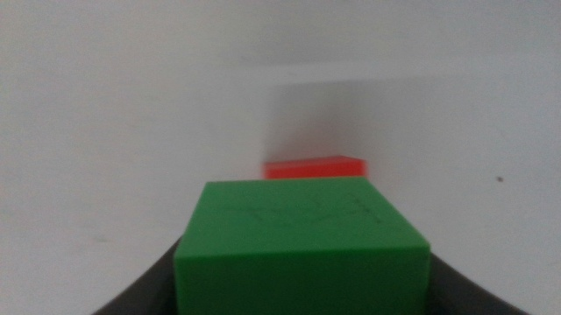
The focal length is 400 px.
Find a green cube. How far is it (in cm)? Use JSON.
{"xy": [301, 245], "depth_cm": 8.4}
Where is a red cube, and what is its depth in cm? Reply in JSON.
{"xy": [313, 168], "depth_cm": 23.1}
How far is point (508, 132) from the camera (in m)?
0.259
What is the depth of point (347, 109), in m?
0.249
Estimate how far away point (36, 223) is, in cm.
22.9
